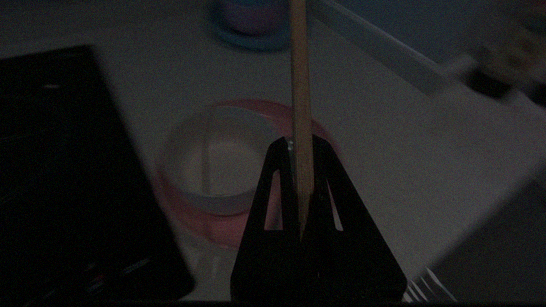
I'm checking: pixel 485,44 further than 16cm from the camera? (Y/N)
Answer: Y
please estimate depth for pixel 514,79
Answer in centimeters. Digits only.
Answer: 38.8
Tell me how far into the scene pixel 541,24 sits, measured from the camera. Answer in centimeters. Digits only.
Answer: 33.7
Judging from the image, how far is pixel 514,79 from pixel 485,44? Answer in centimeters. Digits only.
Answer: 6.4
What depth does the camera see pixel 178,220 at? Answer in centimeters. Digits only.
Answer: 24.8
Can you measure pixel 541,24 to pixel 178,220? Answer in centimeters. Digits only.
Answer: 47.8
